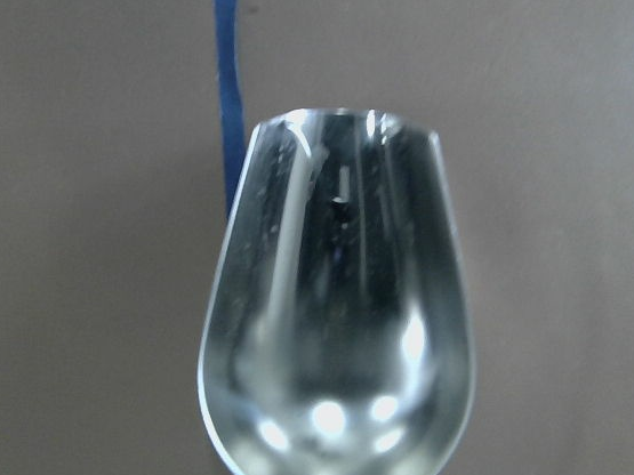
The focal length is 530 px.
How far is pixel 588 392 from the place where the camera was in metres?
0.23

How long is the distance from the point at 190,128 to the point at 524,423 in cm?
19.3

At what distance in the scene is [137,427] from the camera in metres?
0.23

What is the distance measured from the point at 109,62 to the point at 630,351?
0.836ft

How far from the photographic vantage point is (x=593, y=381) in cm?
23.2

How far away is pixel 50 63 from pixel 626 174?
0.25 meters

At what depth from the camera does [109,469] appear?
23.2 centimetres

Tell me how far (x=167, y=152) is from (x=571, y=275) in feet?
0.59

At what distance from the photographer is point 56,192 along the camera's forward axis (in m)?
0.22

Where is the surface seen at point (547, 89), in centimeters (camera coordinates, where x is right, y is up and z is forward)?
(9.6, 6.2, 22.3)

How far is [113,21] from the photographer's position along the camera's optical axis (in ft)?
0.72

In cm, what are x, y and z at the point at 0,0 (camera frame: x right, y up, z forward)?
(-13.4, 10.0, 21.9)

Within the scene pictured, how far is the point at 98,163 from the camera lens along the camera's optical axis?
0.22 m

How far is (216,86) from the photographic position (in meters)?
0.22

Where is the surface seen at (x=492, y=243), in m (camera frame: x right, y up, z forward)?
(0.075, -0.003, 0.227)

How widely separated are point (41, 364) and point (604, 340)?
0.804 ft

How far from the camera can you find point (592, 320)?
230 millimetres

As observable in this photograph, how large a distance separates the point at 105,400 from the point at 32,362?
3.6 centimetres
